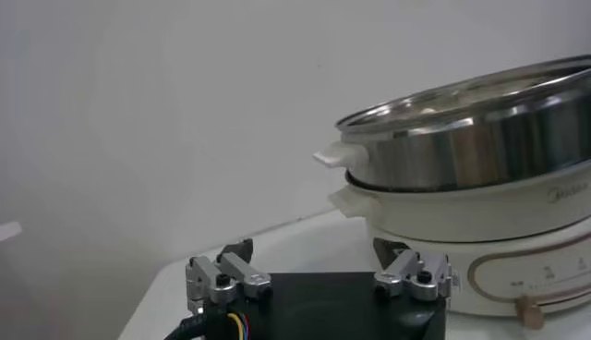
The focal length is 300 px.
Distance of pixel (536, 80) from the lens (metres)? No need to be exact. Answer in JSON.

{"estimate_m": 0.41}

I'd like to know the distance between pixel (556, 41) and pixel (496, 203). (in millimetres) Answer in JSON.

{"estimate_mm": 726}

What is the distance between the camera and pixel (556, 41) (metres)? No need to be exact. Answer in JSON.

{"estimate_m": 0.72}

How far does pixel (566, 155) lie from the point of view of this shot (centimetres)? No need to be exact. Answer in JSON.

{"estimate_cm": 25}

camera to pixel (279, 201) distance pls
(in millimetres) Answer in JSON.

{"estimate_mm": 700}

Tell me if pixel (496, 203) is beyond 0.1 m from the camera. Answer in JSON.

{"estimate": true}

